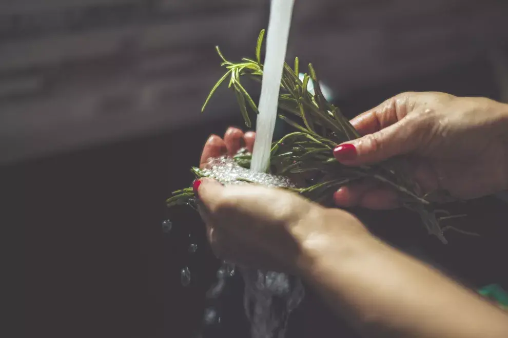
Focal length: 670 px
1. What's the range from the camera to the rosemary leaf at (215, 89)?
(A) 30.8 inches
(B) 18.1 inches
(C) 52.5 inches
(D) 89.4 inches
(B)
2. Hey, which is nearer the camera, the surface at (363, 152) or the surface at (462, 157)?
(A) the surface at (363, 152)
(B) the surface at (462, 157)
(A)
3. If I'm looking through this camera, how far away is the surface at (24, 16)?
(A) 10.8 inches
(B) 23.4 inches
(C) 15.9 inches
(B)
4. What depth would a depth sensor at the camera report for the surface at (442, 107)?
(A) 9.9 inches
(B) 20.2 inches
(B)
